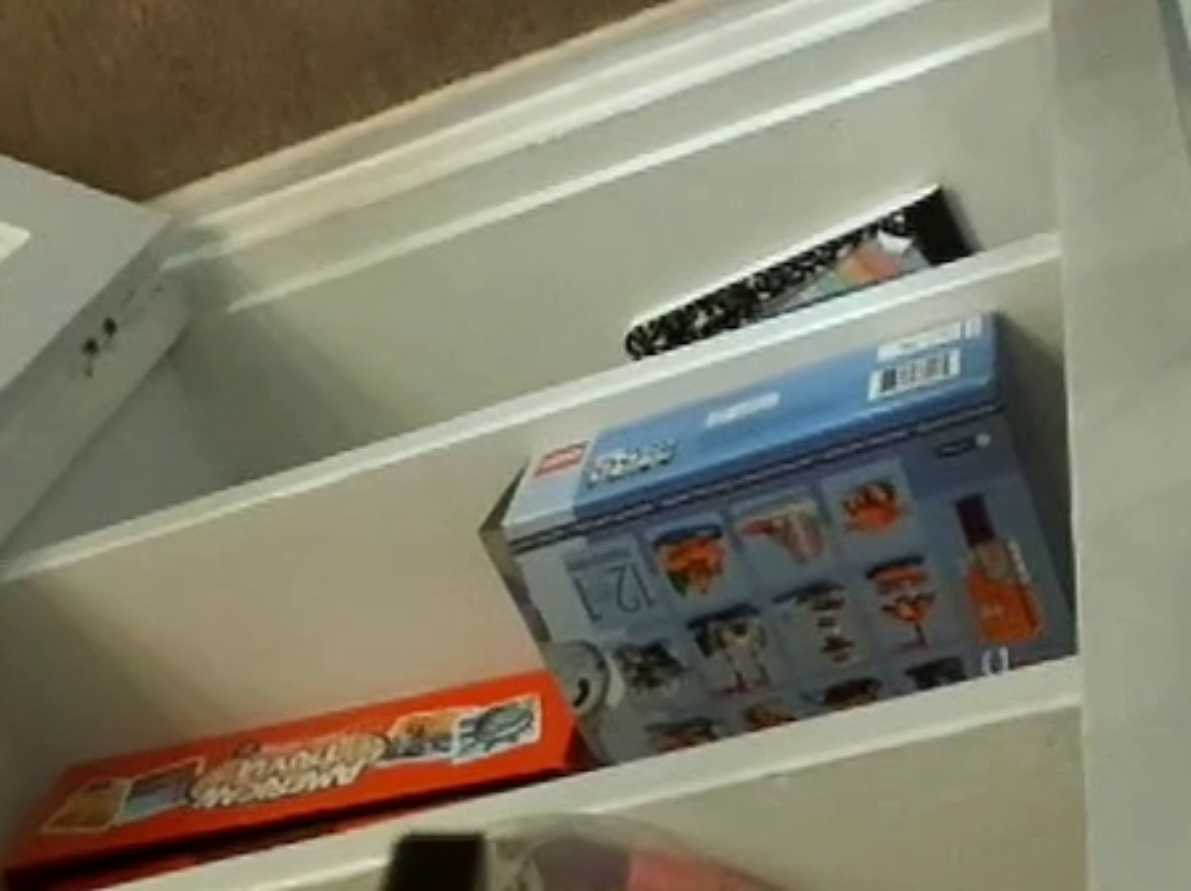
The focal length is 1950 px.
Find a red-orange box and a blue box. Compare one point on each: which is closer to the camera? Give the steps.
Red-orange box: at (157, 810), depth ≈ 84.9 cm
Blue box: at (770, 552), depth ≈ 71.6 cm
Comparison: 71.6 < 84.9
Closer to the camera: blue box
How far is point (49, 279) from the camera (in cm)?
99.7
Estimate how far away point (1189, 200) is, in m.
0.62
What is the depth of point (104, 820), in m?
0.86
